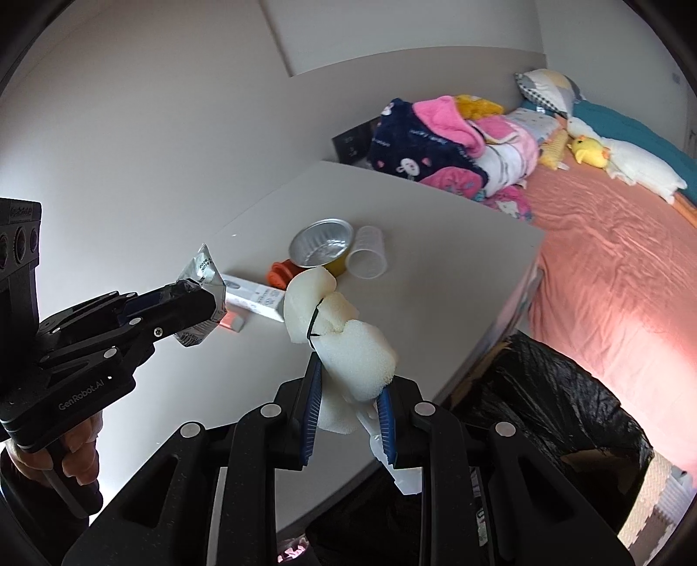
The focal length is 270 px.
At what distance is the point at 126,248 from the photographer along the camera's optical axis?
0.370 metres

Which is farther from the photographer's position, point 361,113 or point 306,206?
point 361,113

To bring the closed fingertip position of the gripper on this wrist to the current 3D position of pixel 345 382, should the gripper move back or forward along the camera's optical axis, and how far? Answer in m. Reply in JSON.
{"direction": "back", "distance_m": 0.029}

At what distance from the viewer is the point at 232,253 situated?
422 mm

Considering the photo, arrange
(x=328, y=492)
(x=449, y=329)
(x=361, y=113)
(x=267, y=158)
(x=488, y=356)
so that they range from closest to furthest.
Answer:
(x=328, y=492) < (x=449, y=329) < (x=488, y=356) < (x=267, y=158) < (x=361, y=113)

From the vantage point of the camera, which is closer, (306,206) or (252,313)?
(252,313)

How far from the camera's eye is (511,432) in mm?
61

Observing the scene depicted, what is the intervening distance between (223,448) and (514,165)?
84.5 cm

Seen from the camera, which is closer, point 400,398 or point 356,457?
point 400,398

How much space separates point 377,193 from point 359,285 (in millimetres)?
192

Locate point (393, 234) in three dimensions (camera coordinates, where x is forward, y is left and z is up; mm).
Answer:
(341, -58, 76)

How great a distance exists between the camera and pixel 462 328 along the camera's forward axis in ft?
0.779

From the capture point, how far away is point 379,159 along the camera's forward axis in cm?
57.1

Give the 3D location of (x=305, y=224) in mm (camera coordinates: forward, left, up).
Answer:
(413, 71, 110)

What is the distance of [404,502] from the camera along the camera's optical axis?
1.130ft

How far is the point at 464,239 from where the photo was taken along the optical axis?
30.2cm

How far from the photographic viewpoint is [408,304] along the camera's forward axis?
0.271 meters

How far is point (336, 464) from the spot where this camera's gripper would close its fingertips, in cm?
12.5

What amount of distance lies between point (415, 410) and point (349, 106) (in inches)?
26.10

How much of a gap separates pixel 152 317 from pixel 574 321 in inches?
34.21

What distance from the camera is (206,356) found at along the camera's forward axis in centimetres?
29.9

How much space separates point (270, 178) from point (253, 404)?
0.452m

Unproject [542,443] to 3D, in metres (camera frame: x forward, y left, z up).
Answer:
(0.327, -0.344, -0.268)

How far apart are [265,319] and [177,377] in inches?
5.98

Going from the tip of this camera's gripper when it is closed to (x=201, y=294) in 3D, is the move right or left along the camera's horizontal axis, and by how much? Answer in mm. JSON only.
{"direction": "left", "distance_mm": 83}

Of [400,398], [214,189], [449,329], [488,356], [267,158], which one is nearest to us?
[400,398]

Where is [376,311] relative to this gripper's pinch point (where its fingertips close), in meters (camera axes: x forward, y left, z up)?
(0.147, -0.027, 0.017)
